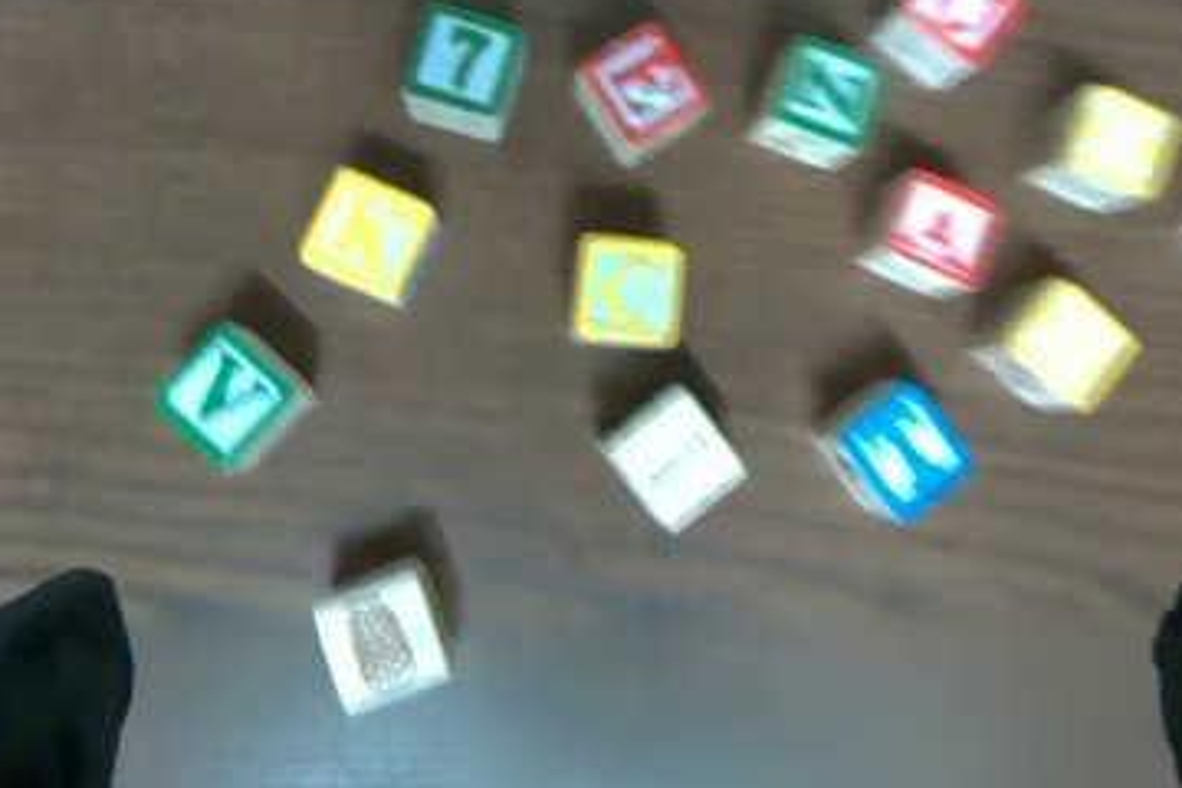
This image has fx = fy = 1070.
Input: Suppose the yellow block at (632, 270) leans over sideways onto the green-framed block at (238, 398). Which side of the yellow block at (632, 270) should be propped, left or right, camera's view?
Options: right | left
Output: left
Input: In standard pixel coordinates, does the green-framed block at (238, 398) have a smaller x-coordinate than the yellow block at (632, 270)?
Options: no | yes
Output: yes
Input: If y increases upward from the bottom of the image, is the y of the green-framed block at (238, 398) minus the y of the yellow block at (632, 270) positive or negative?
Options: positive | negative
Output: negative
